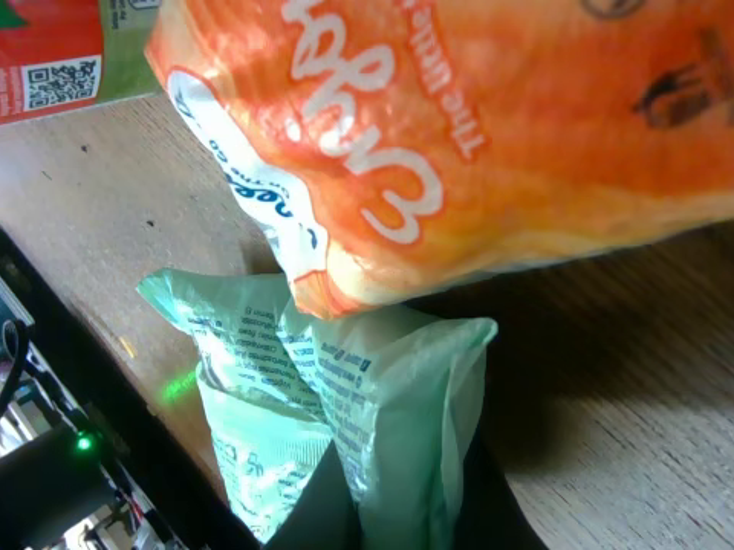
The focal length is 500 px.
The spot at pixel 92,524 lies at roughly 35.1 centimeters from the camera.
In the real scene, the spot at pixel 653,430 and the spot at pixel 75,240 are separated by 27.3 centimeters, point to point.
The spot at pixel 75,240 lies at roughly 26.3 centimeters from the camera.
Looking through the camera, the spot at pixel 653,430 is about 7.5 centimeters away.
